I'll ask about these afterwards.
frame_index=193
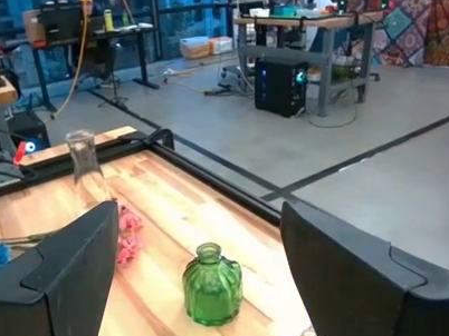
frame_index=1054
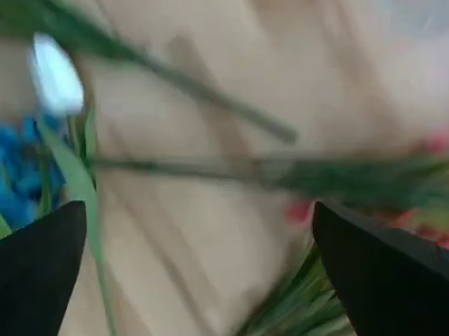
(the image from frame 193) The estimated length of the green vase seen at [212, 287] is 9.0 centimeters.
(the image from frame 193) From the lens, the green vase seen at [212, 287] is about 37.2 centimeters away.
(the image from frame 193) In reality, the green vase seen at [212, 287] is 6.3 centimeters wide.
